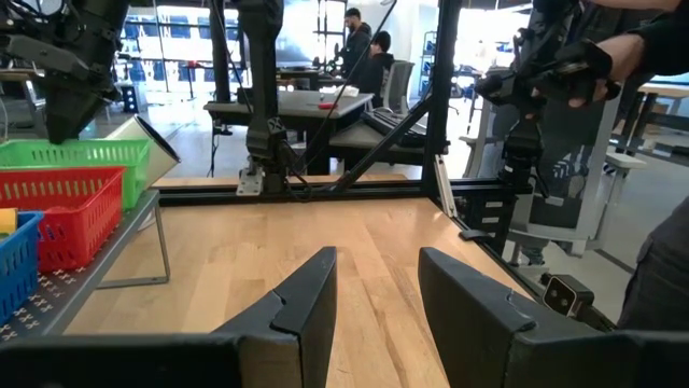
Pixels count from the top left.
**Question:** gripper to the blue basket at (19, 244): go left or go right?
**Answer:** left

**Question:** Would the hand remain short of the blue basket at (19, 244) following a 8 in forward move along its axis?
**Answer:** no

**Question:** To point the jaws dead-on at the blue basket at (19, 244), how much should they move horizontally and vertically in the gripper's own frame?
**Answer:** left by 9.1 in / down by 2.1 in

